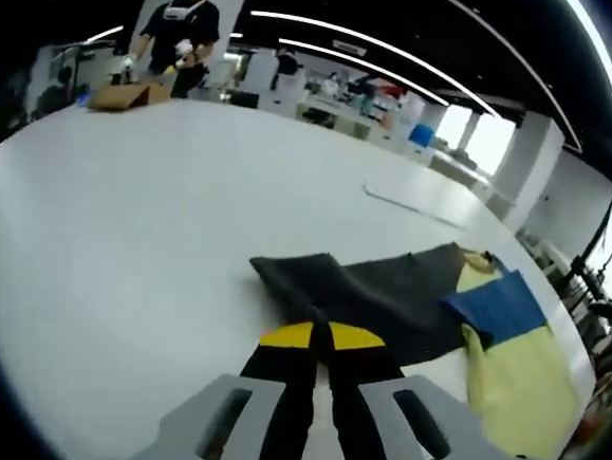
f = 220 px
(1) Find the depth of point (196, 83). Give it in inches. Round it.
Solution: 38 inches
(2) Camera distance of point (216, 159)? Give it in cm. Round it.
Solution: 38 centimeters
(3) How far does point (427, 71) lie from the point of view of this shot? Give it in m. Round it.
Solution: 4.21 meters
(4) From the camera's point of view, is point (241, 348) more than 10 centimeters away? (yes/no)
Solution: yes
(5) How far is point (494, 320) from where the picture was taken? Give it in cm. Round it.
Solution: 21 centimeters
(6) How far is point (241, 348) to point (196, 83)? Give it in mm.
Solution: 1383 millimeters
